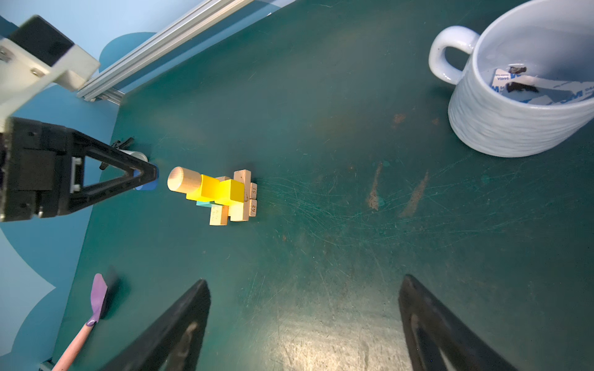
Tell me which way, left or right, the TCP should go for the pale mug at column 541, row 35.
Right.
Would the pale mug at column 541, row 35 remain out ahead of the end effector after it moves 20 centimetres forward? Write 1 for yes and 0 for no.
0
